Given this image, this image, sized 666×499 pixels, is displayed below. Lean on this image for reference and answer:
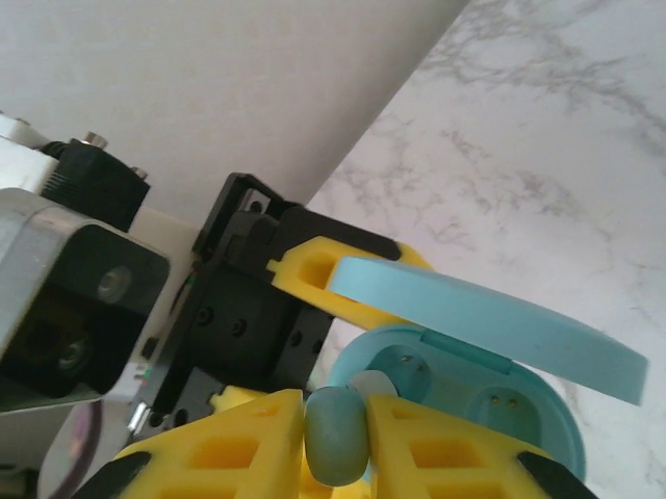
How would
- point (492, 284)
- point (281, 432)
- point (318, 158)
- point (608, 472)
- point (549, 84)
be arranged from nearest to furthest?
point (281, 432) < point (608, 472) < point (492, 284) < point (549, 84) < point (318, 158)

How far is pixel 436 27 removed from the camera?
71.3cm

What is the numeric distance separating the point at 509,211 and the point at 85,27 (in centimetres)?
54.5

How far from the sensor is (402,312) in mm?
85

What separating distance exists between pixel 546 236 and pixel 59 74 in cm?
59.9

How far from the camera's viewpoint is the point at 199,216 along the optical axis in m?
0.697

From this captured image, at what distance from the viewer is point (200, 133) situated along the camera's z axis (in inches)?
24.54

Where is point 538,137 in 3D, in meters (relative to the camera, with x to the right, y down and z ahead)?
(0.239, -0.134, 0.476)

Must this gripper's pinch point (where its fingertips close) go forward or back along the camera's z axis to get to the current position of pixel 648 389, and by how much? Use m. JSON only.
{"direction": "forward", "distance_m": 0.231}

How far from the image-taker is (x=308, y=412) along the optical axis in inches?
3.41

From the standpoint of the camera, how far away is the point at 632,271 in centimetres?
36.3

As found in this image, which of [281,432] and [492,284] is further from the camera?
[492,284]

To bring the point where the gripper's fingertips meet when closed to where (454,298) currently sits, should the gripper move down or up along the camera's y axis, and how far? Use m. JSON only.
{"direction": "up", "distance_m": 0.027}

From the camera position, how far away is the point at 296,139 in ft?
2.325

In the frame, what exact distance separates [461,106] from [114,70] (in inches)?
18.32

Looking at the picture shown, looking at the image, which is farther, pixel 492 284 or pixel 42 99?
pixel 42 99

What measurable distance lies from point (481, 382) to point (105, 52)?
1.947 feet

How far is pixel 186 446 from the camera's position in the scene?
66 mm

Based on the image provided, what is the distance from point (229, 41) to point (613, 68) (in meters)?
0.482

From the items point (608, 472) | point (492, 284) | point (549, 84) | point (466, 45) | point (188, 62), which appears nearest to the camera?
point (608, 472)

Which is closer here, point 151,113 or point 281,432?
point 281,432

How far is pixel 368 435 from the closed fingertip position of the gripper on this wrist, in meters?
0.011

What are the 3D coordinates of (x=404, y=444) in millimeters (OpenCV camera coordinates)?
(12, 31, 67)

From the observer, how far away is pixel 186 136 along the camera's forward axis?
0.616m

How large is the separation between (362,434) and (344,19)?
0.685 m

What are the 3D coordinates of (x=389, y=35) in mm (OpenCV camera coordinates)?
(95, -366, 688)

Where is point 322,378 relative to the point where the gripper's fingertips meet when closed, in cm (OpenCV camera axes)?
(-1.5, 13.2, 45.0)
